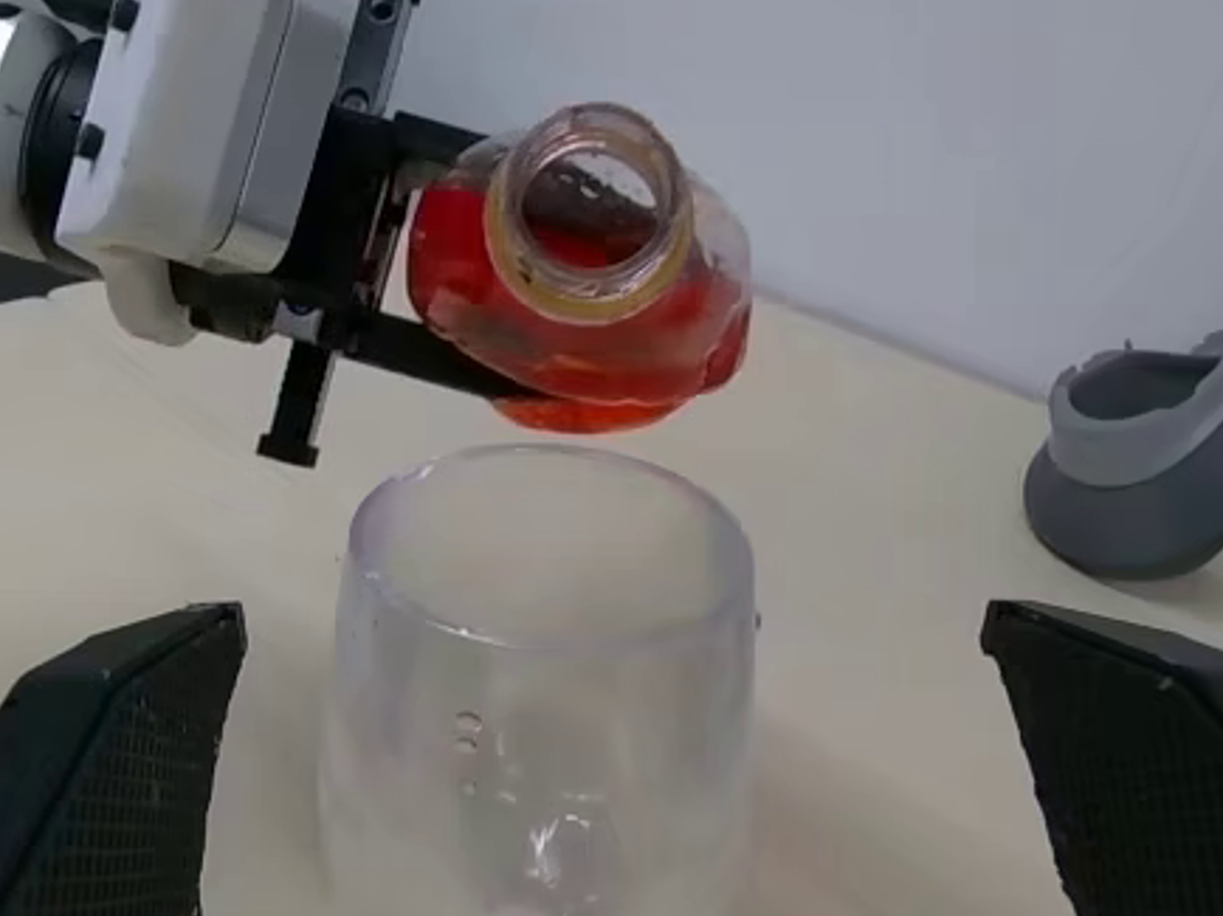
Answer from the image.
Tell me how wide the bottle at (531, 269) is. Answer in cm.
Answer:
Probably around 4.7 cm.
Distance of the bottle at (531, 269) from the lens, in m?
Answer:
Maybe 0.176 m.
